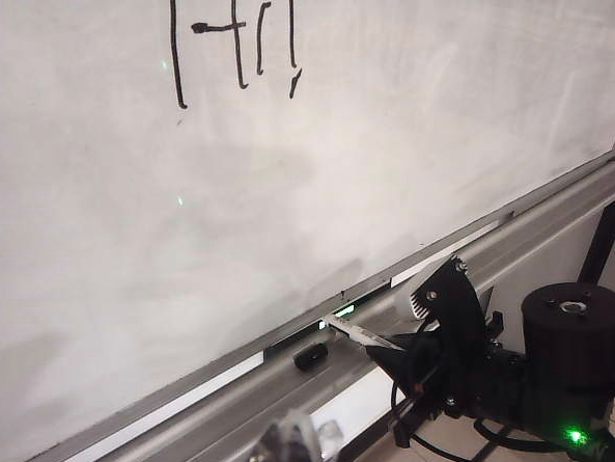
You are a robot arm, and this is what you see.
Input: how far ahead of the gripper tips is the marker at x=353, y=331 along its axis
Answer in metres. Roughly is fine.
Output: 0.31 metres
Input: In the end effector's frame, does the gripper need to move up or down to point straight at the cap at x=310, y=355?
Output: down
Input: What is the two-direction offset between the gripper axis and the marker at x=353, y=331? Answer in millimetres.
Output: right by 33 millimetres, down by 222 millimetres
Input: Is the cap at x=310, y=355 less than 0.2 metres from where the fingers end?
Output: nope
